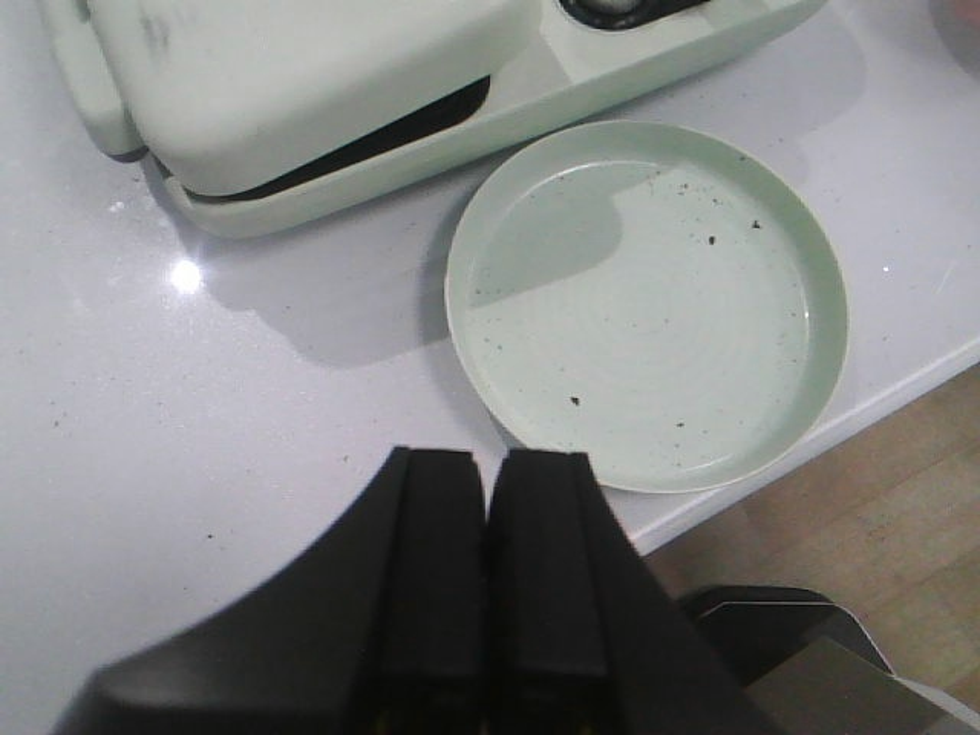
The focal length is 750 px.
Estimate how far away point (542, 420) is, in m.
0.344
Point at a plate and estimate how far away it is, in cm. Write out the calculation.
Location: (648, 305)
Edges: (464, 211), (829, 397)
Size in the image = √((829 − 464)² + (397 − 211)²) = 410 px
Real size ≈ 18.7 cm
Distance = focal length × real size ÷ size in the image = 750 × 18.7 ÷ 410 = 34.2 cm
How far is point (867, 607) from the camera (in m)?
1.060
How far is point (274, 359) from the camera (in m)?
0.352
